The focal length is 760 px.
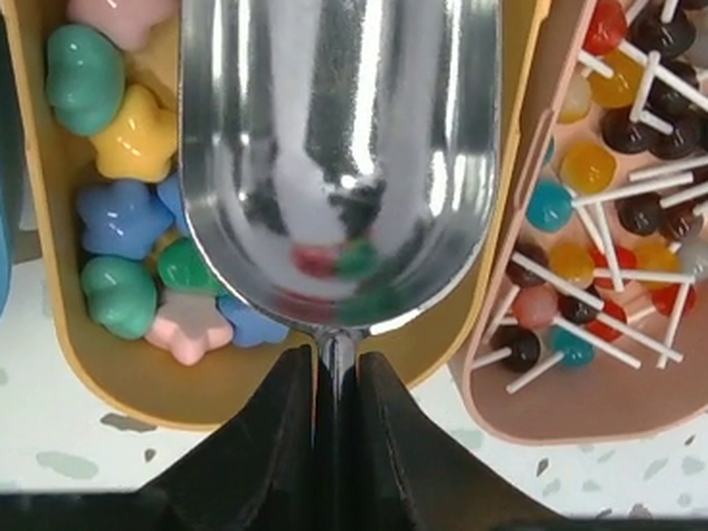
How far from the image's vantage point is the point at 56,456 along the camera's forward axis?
246 mm

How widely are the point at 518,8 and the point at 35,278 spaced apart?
0.469ft

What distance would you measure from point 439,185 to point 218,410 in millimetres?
91

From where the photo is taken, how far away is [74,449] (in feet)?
0.81

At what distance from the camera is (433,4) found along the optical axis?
15.3 cm

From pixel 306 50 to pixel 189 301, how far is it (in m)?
0.08

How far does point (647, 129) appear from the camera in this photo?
20.5 cm

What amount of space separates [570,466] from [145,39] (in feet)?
0.80

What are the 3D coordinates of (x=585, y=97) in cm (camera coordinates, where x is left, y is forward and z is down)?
(-6.0, 19.7, -4.3)

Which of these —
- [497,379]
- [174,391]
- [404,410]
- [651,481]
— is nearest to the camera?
[404,410]

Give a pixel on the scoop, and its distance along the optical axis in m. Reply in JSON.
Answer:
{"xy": [335, 106], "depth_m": 0.152}

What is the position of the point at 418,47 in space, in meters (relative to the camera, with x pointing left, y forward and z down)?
(-0.013, 0.153, -0.044)

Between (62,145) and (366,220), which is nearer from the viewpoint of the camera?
(366,220)

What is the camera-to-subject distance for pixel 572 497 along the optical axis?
13.04 inches

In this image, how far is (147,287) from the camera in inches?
7.67

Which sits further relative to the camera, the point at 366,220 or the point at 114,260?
the point at 114,260

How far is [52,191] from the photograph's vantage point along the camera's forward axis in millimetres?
155

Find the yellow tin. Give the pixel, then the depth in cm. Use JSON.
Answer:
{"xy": [50, 245], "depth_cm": 15.4}

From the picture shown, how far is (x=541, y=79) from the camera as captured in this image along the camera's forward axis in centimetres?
16.5
